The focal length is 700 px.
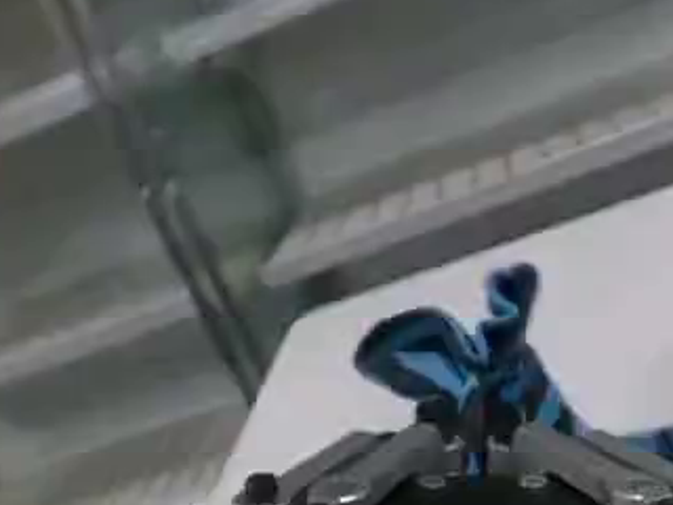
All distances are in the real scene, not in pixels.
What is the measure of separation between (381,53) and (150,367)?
0.854m

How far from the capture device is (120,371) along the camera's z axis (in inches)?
64.02

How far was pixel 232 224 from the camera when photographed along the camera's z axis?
44.14 inches

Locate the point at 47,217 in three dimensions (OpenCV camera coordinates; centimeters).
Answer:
(-60.1, -7.4, 154.8)

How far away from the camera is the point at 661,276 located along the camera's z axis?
44.4 cm

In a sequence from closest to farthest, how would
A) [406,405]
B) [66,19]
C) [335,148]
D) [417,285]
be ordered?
[406,405] < [417,285] < [66,19] < [335,148]

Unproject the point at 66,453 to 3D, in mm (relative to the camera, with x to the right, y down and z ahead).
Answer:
(-630, 473, 1736)

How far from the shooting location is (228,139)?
1228 mm

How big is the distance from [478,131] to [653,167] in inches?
13.89

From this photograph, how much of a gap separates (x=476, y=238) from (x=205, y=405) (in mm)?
730

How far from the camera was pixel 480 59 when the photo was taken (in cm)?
130.6

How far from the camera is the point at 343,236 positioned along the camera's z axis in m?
1.108

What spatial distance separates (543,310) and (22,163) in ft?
4.339

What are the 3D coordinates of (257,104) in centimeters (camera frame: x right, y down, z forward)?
(-15.0, -29.2, 139.1)

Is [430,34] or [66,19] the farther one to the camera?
[430,34]

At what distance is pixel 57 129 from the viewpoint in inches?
58.18

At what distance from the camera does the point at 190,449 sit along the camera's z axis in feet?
5.072

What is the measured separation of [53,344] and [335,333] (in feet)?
2.490

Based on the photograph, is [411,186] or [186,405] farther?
[186,405]

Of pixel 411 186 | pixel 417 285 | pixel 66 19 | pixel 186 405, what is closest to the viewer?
pixel 417 285

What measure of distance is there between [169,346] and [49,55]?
0.639m

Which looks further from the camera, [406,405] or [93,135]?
[93,135]

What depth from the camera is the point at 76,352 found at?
1.188 meters
